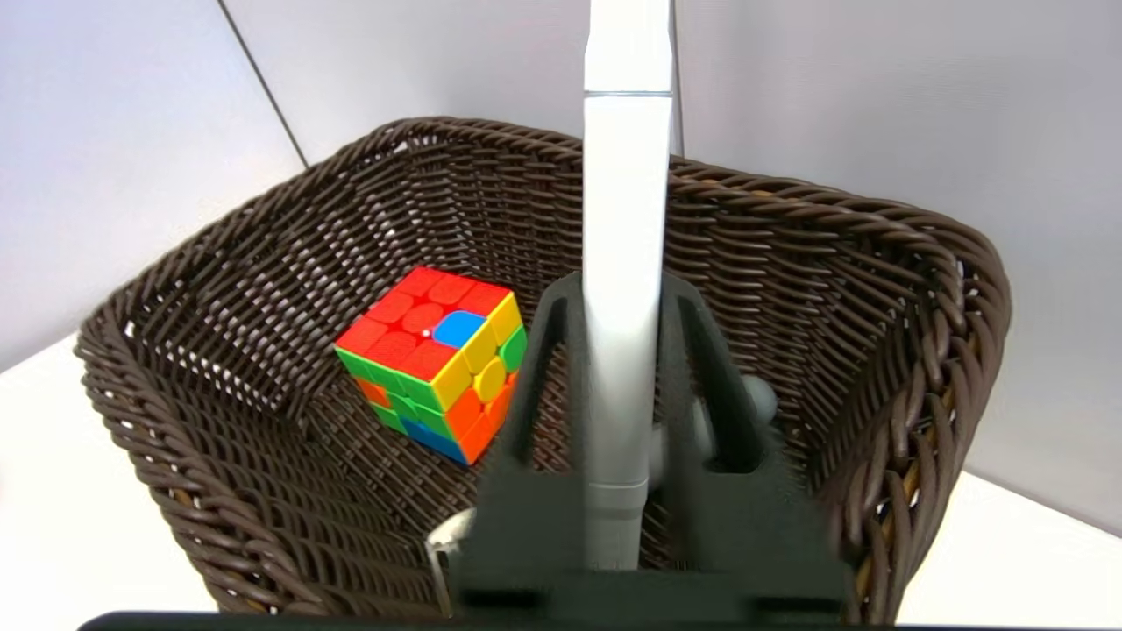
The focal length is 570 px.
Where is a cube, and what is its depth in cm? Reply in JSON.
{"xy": [430, 353], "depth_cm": 22.1}
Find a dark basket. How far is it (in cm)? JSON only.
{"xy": [851, 283], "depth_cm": 18.7}
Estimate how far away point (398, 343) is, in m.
0.227
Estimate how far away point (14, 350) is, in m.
0.416
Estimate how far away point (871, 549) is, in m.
0.105
